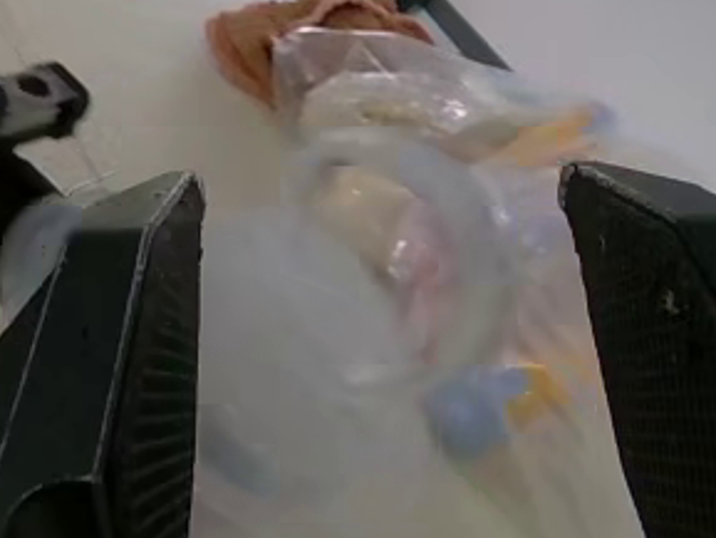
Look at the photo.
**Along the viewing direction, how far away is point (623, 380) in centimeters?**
Around 9.2 cm

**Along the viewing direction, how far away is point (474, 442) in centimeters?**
Around 43.2 cm

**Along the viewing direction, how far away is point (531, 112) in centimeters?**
Around 55.9 cm

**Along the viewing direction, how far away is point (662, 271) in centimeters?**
Around 8.0 cm

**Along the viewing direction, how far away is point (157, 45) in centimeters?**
Around 62.2 cm

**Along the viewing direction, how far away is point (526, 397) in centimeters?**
Around 45.2 cm

